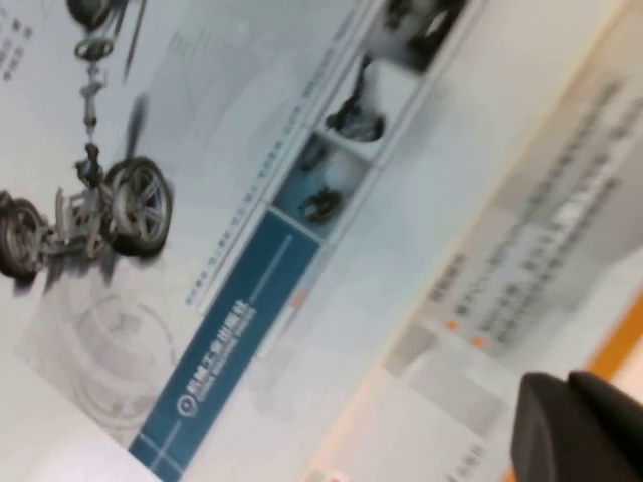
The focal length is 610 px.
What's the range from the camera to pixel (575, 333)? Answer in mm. 172 millimeters
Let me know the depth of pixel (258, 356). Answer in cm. 19.9 centimeters
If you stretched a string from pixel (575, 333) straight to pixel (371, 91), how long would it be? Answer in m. 0.093 meters
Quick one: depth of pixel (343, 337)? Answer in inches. 7.6 inches
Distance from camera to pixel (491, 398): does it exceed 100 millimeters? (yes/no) yes
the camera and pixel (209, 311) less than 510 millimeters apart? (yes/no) yes
